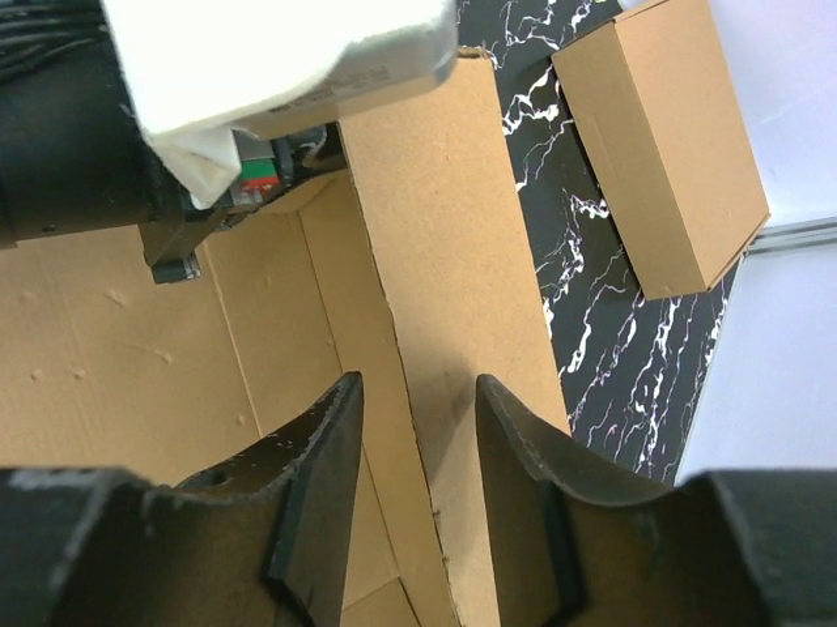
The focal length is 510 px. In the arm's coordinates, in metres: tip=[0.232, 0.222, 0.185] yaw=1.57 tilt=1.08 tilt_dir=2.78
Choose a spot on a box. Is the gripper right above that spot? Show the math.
Box: at (646, 84)
Where the gripper would land: (417, 385)
Offset right in the picture: about 0.311 m
Offset up in the picture: about 0.248 m
Picture right, in the arm's axes = (cos(yaw), sin(yaw)) = (cos(1.57), sin(1.57)) = (0.001, 1.000)
Picture up, in the arm's axes = (-sin(yaw), cos(yaw)) = (-1.000, 0.001)
Move = offset right * picture right + offset up * picture up = 0.311 * (0.001, 1.000) + 0.248 * (-1.000, 0.001) = (-0.248, 0.311) m
New position = tip + move = (0.232, 0.222) + (-0.248, 0.311) = (-0.016, 0.533) m
Distance to move = sqrt((-0.248)^2 + 0.311^2) = 0.398 m
Lined up (within 0.02 m)? 0.398 >= 0.02, so no
